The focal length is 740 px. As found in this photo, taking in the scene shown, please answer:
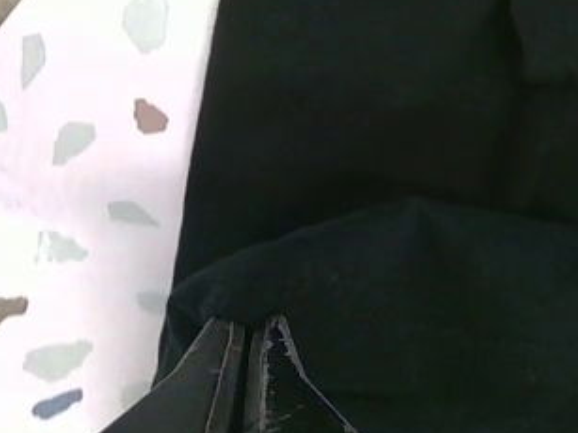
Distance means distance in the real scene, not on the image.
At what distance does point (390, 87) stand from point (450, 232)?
5.5 centimetres

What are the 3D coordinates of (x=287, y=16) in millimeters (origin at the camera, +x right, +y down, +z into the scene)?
(-1, -56, 205)

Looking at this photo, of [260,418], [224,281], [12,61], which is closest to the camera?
[260,418]

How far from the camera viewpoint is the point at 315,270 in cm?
16.8

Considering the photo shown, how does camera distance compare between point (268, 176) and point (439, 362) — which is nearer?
point (439, 362)

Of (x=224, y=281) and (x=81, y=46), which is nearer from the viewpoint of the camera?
(x=224, y=281)

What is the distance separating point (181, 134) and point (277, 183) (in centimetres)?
3.1

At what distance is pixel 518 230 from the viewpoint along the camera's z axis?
0.181 m

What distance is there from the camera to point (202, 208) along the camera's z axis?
217 millimetres

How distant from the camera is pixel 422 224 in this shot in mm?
174

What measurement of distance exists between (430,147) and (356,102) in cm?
2.6

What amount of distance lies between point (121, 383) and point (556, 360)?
0.129 metres

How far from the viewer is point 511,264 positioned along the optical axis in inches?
6.86

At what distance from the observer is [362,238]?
17.3cm

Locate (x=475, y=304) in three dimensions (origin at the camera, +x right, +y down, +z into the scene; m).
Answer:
(0.044, 0.021, 0.173)

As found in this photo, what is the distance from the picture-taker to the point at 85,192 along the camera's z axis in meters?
0.214

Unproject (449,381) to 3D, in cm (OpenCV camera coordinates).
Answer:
(3.9, 4.0, 17.7)

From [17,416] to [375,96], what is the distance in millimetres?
146

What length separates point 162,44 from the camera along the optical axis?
20.7 centimetres

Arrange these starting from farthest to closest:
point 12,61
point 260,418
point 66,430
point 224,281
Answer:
point 66,430, point 12,61, point 224,281, point 260,418

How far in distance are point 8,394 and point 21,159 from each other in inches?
2.89

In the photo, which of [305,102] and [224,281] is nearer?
[224,281]

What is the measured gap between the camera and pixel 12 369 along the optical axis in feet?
0.733
